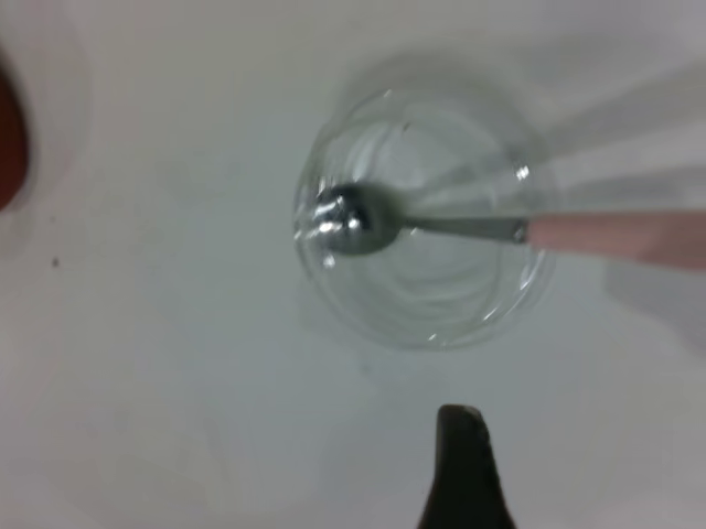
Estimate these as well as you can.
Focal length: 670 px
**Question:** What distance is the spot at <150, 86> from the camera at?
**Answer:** about 27.4 cm

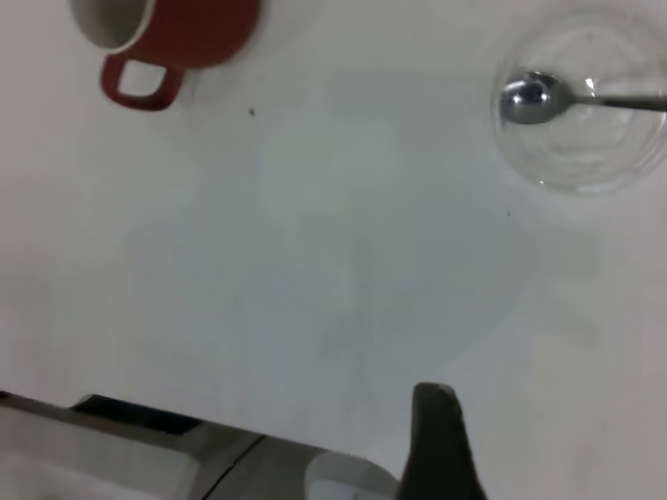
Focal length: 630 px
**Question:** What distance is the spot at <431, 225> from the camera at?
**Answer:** about 37.3 cm

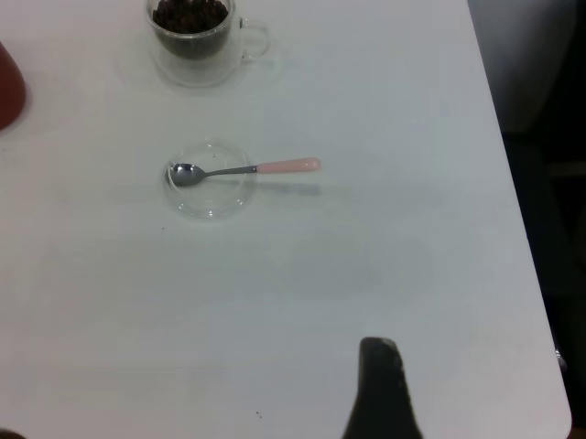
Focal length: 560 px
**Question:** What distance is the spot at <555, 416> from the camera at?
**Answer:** about 44.2 cm

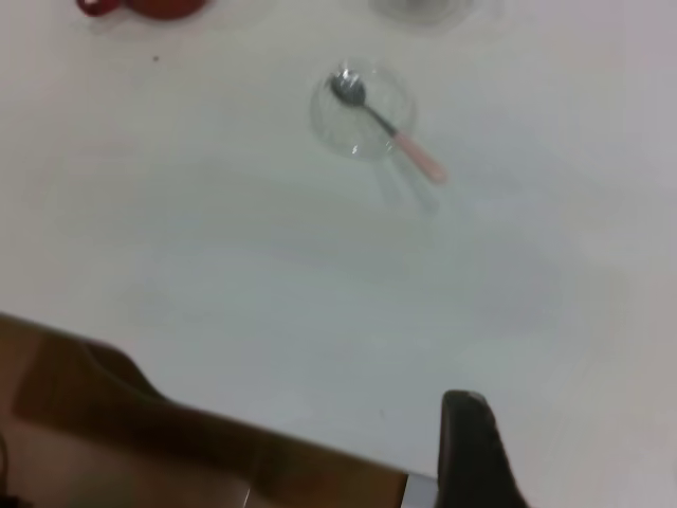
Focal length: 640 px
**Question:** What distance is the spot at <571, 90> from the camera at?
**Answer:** about 53.9 cm

